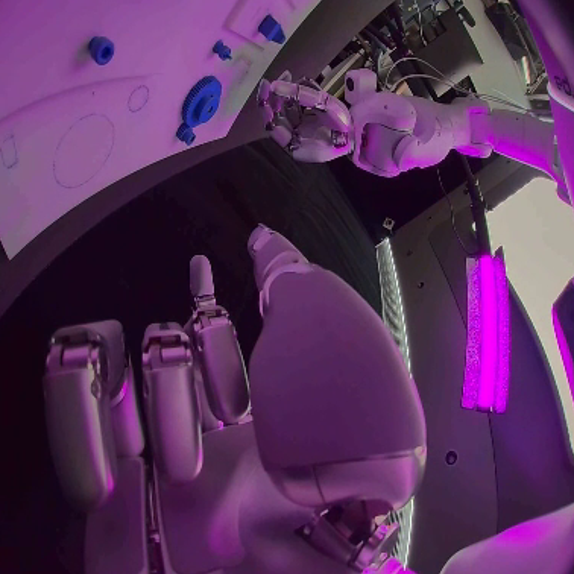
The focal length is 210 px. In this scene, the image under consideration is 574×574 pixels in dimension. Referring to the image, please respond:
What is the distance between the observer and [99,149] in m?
0.123

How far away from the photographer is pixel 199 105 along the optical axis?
204 mm

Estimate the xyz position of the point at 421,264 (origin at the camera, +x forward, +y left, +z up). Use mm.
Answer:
(2071, -1521, 215)

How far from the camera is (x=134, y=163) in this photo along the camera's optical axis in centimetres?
18.9

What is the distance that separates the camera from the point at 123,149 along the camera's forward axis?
0.512 feet

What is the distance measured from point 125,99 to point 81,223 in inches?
5.92

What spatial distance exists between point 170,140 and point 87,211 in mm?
135

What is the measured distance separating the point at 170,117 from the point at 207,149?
0.216 m

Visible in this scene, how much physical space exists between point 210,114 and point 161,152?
79 millimetres

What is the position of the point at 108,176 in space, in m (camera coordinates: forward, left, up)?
(0.160, 0.193, 0.104)

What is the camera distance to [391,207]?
2514mm

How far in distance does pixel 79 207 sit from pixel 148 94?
131 millimetres

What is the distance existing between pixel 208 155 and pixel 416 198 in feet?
9.490

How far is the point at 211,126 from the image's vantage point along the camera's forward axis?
299mm

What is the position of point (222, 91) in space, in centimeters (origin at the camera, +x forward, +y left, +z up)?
(24.3, 8.6, 23.3)

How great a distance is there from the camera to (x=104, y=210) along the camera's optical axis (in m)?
0.205

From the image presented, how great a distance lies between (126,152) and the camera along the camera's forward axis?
0.537 feet

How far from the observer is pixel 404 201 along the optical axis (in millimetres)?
2466
